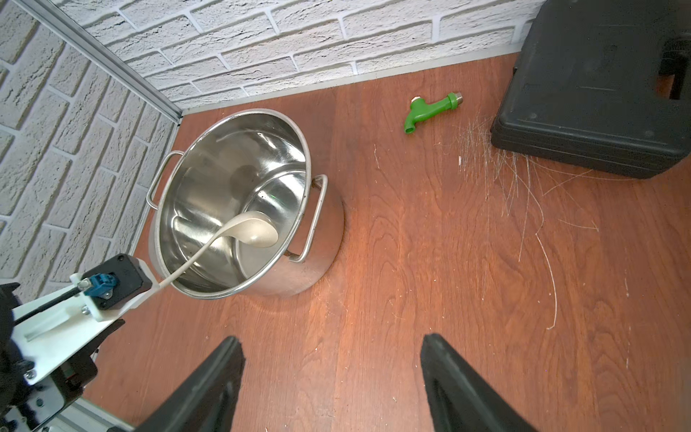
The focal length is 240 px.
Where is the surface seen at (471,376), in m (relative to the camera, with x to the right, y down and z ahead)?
(0.040, 0.045, 0.071)

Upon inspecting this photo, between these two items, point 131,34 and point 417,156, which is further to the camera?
point 131,34

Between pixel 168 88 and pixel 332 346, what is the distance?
79.3 centimetres

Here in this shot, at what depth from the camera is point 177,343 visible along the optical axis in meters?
0.486

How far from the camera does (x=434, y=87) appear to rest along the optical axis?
48.0 centimetres

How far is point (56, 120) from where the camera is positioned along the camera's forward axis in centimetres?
54.8

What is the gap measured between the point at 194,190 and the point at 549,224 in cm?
58.2

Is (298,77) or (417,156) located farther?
(298,77)

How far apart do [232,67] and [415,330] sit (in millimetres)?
679

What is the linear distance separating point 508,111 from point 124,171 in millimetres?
893

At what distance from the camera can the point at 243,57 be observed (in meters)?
0.580

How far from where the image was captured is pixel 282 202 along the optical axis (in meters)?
0.500

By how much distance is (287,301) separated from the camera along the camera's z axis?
0.436m

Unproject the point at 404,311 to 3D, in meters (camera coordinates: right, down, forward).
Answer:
(0.106, 0.141, 0.368)

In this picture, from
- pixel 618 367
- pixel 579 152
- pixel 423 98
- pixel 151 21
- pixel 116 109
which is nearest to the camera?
pixel 618 367

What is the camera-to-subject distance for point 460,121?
0.438 metres

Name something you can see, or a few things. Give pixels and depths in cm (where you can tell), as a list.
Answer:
- spoon [257, 233]
- pot [321, 257]: 38.3 cm

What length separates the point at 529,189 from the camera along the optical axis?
36.4 centimetres
